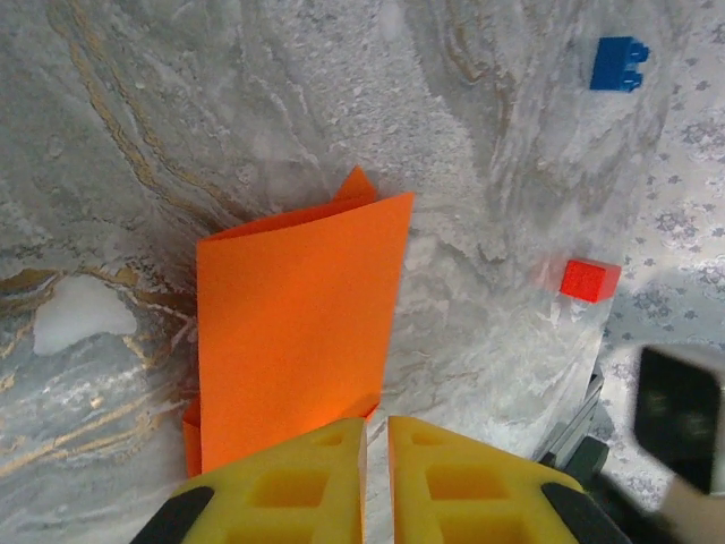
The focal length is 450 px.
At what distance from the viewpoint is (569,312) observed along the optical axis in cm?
42.0

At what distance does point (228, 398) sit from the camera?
12.8cm

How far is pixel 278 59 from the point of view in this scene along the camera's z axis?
0.120 metres

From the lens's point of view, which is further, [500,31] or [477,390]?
[477,390]

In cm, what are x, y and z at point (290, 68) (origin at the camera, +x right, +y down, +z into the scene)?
(-2.2, -5.7, 12.4)

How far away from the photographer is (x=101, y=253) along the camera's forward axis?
101 millimetres

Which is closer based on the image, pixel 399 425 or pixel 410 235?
pixel 399 425

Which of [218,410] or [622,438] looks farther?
[622,438]

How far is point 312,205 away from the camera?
5.69 inches

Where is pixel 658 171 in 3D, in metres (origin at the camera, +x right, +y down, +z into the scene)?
(0.392, -0.136, 0.594)

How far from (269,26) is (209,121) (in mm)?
30

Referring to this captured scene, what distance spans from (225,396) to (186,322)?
0.079 ft

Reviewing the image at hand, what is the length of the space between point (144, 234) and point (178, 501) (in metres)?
0.068

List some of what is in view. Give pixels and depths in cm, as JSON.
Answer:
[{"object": "paper", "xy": [295, 329], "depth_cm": 14.2}, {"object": "red cube", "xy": [591, 279], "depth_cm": 35.9}]

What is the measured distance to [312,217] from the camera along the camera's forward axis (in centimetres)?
13.6

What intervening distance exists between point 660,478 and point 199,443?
0.744 meters

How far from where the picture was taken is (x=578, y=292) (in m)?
0.366

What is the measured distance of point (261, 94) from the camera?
12.0cm
